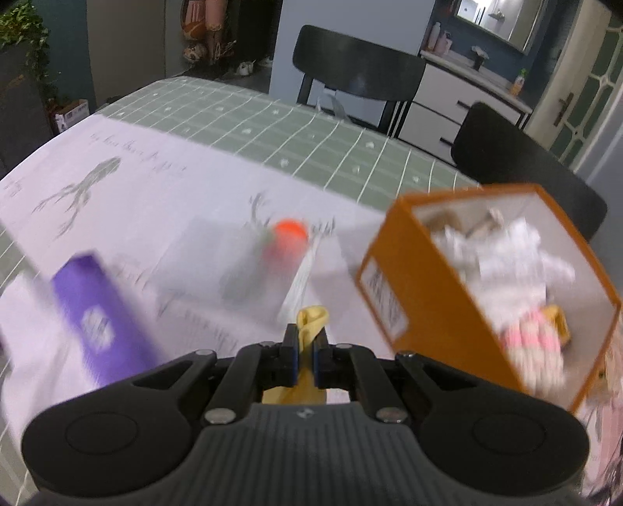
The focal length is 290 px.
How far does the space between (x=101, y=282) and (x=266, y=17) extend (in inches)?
129.19

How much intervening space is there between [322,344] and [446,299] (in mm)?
107

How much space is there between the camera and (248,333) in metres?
0.242

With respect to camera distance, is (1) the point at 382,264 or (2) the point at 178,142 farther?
(2) the point at 178,142

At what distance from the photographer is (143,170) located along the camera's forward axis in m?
0.344

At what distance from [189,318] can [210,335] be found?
2.6 cm

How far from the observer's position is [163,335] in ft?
0.738

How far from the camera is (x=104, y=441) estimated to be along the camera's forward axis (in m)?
0.038

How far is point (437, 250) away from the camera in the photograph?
0.177 m

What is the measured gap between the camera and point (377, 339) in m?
0.258

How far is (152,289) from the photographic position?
24.8 centimetres

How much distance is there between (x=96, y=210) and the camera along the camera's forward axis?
0.291 metres

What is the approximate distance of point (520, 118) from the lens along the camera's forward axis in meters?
1.266

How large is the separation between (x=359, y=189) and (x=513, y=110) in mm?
1677

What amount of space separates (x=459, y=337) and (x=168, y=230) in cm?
29.1

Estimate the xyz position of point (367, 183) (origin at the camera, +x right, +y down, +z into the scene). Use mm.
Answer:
(86, -112, 398)

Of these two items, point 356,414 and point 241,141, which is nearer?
point 356,414

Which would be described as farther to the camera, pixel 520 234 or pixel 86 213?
pixel 86 213

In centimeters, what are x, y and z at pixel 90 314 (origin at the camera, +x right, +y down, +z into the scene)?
(-13.3, 3.2, 14.2)

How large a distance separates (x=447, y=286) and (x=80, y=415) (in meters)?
0.193

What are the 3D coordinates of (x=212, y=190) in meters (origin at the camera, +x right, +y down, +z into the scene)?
(-0.116, -0.088, 0.340)

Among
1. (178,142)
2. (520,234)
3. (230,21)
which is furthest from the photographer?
(230,21)

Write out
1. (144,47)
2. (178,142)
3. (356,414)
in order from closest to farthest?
(356,414) → (178,142) → (144,47)
